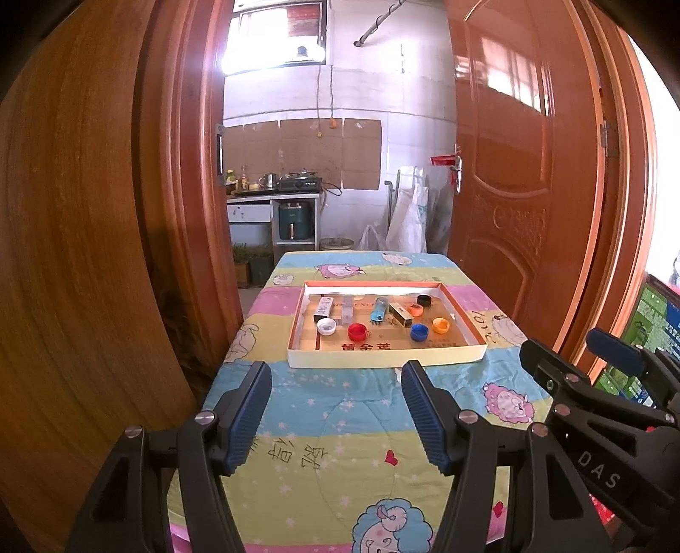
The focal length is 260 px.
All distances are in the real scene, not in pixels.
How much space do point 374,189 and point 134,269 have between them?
2232 mm

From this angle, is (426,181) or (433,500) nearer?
(433,500)

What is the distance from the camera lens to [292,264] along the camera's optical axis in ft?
2.37

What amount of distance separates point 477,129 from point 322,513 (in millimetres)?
1263

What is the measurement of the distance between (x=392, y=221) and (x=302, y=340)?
161.6cm

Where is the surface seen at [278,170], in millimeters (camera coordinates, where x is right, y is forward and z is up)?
(-522, 2070, 1115)

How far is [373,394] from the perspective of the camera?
12.35 inches

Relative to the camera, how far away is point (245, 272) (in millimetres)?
1982

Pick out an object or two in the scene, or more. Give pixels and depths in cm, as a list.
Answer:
- blue lighter [379, 309]: 46.9 cm
- stove [293, 183]: 166.7 cm
- shallow cardboard tray [383, 362]: 35.1 cm
- pastel cartoon quilt [340, 426]: 27.1 cm

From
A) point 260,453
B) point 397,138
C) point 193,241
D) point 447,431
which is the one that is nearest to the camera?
point 447,431

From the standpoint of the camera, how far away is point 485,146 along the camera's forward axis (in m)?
0.80

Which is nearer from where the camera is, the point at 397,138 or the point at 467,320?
the point at 467,320

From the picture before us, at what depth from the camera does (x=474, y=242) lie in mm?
1006

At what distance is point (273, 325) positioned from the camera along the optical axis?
44.6 centimetres

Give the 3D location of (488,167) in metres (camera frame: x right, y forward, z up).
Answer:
(0.596, 0.817, 0.516)

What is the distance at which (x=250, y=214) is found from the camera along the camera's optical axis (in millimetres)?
1750

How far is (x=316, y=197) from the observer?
1.68m

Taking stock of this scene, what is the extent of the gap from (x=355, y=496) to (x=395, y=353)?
19.7 centimetres
